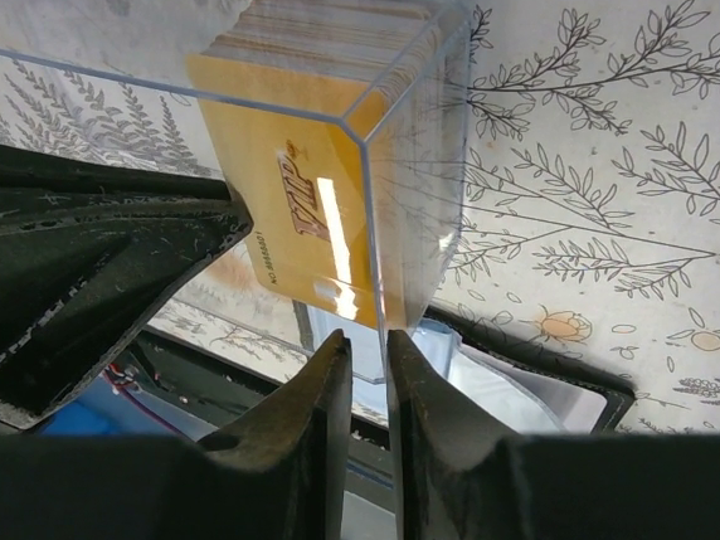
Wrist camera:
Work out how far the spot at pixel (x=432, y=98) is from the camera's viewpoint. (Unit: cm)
Looks like 13.4 centimetres.
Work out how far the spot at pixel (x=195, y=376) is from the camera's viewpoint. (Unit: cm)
Looks like 46.1 centimetres.
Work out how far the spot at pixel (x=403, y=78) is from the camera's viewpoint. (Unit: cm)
Looks like 12.0 centimetres.
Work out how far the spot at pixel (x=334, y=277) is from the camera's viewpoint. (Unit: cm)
Looks like 16.3 centimetres.
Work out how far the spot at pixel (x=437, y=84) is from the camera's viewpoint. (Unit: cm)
Looks like 13.3 centimetres.
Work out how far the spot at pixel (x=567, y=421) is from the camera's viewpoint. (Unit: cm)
Looks like 22.9 centimetres.
